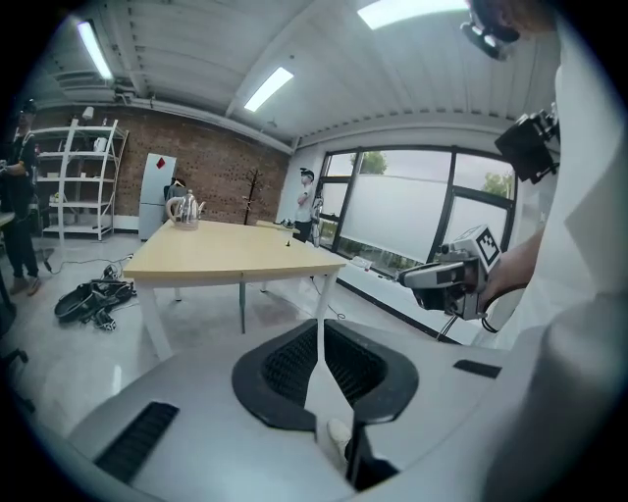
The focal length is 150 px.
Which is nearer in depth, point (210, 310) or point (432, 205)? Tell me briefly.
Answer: point (210, 310)
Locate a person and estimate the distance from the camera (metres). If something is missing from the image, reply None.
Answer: (306, 201), 2.14 m
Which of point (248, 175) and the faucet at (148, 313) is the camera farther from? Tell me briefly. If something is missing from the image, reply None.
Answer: None
